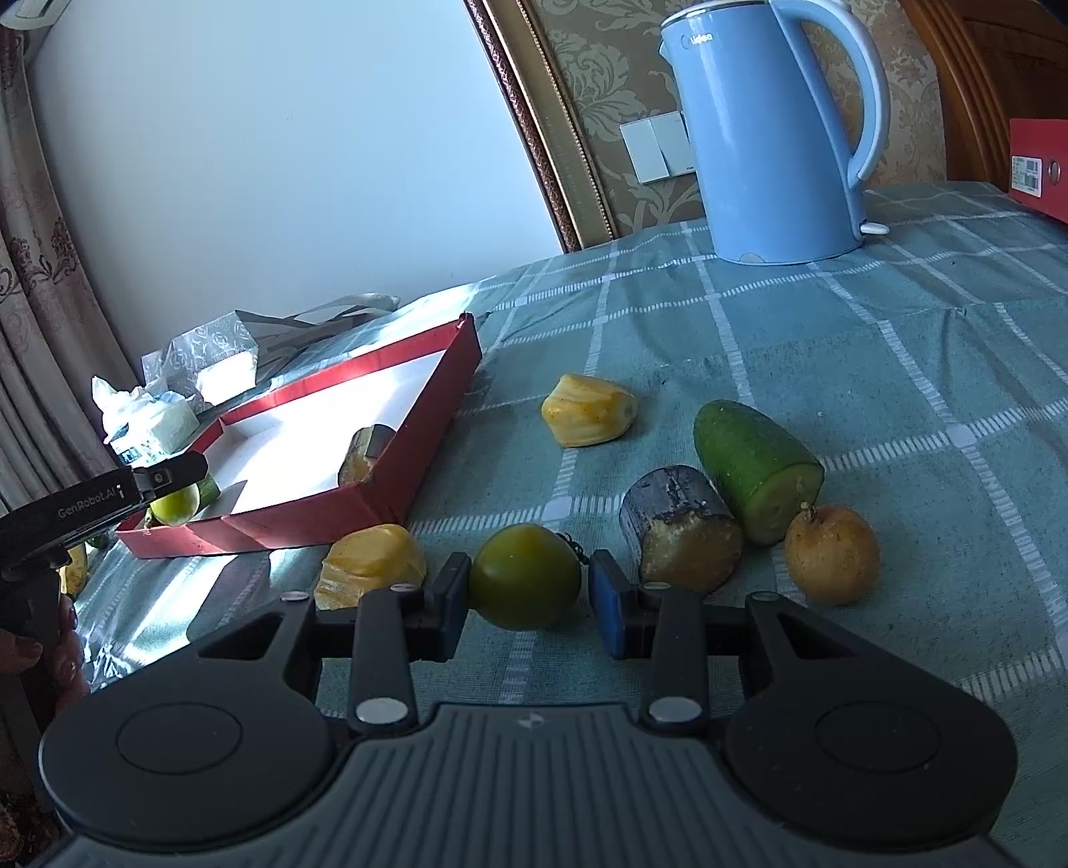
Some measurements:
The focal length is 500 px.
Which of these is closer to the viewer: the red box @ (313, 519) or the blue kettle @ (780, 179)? red box
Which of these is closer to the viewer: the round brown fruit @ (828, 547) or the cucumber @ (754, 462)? round brown fruit
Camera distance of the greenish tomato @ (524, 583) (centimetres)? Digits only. 12.6
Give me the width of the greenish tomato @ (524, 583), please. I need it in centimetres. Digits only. 2.9
